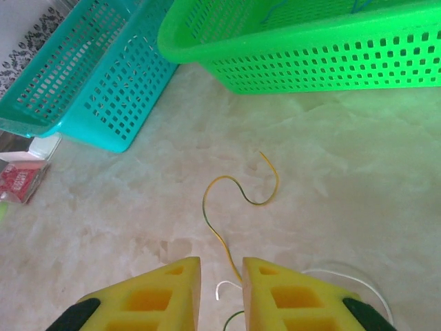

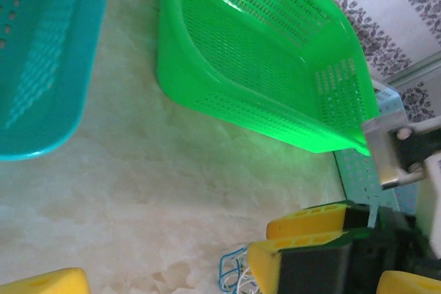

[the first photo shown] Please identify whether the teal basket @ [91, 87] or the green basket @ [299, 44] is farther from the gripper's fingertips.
The teal basket.
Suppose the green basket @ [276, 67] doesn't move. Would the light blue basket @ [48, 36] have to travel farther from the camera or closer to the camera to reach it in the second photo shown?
Farther.
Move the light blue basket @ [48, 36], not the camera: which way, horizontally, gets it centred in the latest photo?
Right.
